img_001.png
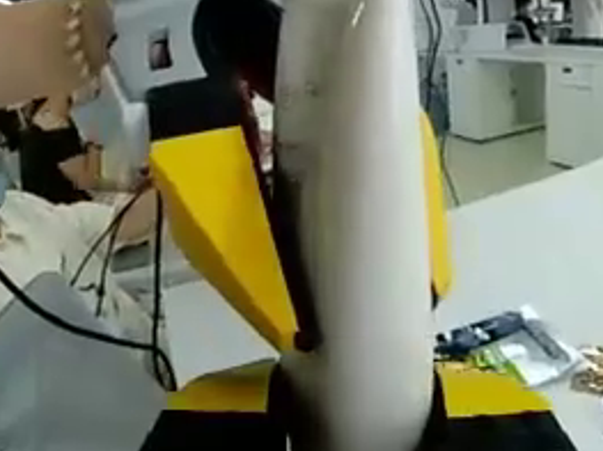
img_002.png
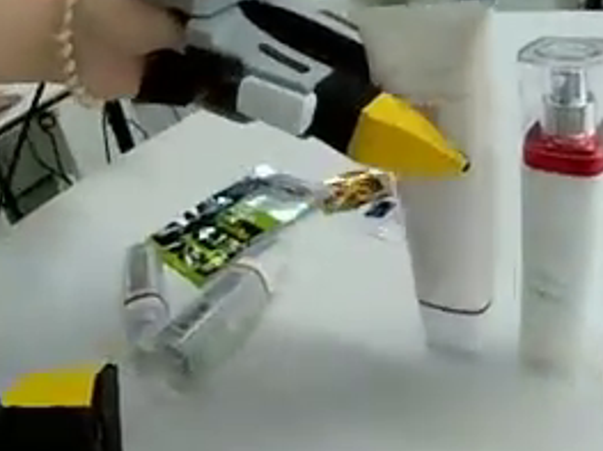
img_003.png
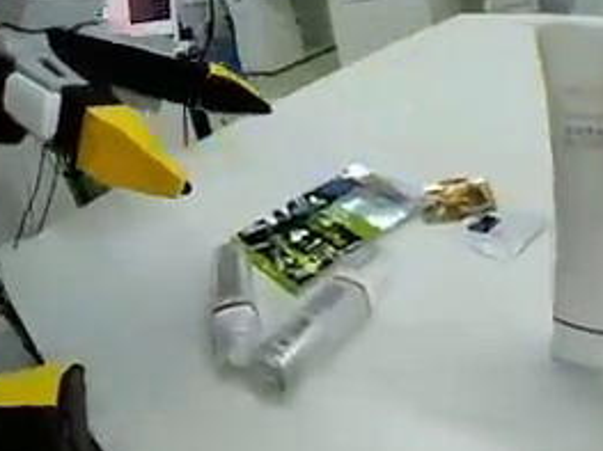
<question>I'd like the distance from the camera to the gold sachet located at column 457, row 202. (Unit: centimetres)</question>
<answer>41.2 cm.</answer>
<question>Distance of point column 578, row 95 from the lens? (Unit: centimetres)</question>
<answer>17.0 cm.</answer>
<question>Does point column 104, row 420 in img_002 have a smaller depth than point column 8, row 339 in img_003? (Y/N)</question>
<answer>Y.</answer>
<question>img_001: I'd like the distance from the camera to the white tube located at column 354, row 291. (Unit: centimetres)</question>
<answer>8.4 cm.</answer>
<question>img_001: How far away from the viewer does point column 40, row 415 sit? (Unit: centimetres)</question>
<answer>27.9 cm.</answer>
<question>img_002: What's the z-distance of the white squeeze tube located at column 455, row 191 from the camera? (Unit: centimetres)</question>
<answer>21.1 cm.</answer>
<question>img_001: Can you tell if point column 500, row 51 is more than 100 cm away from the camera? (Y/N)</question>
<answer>Y.</answer>
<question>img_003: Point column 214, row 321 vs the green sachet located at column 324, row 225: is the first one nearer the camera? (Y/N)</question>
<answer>Y.</answer>
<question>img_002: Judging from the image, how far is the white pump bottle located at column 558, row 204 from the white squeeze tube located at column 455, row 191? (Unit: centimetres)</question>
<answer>4.8 cm.</answer>
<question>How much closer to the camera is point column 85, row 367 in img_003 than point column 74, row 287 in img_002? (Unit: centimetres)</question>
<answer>7.9 cm.</answer>
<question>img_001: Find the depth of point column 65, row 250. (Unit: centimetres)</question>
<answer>77.6 cm.</answer>
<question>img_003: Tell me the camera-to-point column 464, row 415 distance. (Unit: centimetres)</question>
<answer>24.3 cm.</answer>
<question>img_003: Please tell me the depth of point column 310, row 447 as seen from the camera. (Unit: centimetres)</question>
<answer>25.3 cm.</answer>
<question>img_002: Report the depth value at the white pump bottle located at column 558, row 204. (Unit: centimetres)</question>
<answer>18.1 cm.</answer>
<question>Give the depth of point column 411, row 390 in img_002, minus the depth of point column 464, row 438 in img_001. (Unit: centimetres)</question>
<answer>17.5 cm.</answer>
